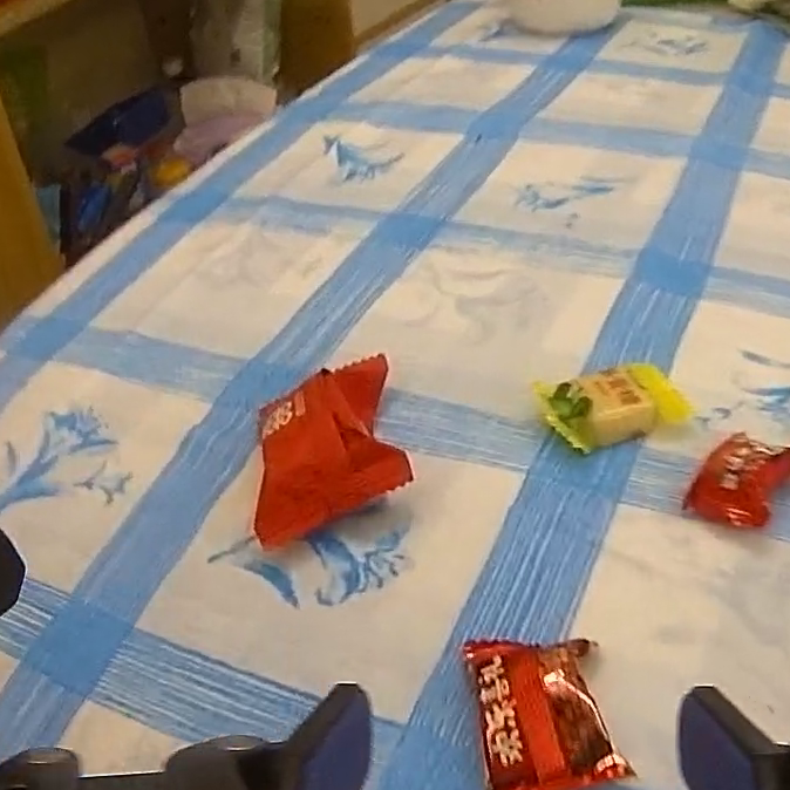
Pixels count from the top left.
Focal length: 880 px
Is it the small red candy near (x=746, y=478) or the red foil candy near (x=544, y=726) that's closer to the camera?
Going with the red foil candy.
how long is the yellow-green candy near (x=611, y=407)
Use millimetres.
Around 45 millimetres long.
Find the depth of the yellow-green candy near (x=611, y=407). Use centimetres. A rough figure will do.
About 27 centimetres from the camera.
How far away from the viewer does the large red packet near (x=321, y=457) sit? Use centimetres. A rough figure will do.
Roughly 24 centimetres from the viewpoint.
